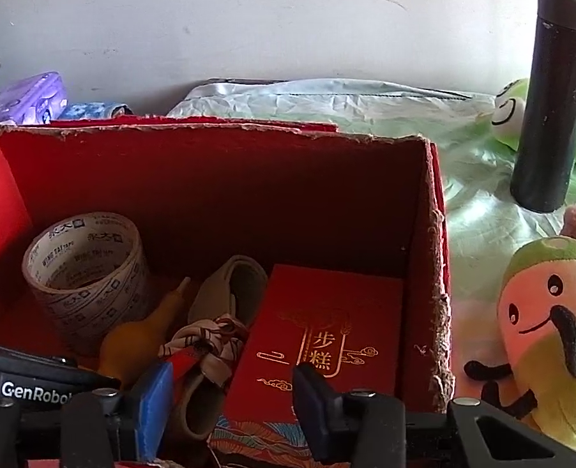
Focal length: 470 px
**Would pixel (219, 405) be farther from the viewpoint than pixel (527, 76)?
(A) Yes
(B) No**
B

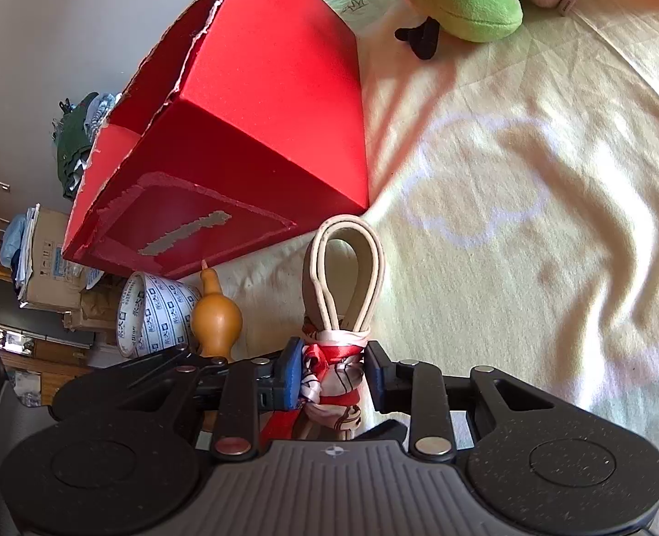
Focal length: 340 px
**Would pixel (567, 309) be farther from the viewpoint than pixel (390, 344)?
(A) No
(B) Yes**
A

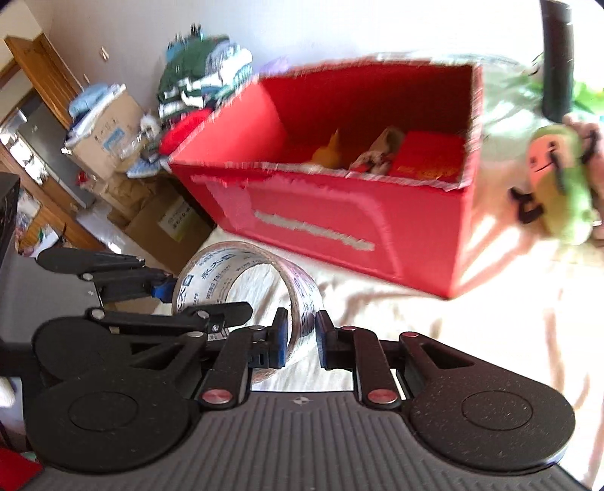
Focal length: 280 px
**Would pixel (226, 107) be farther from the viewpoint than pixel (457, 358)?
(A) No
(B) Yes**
B

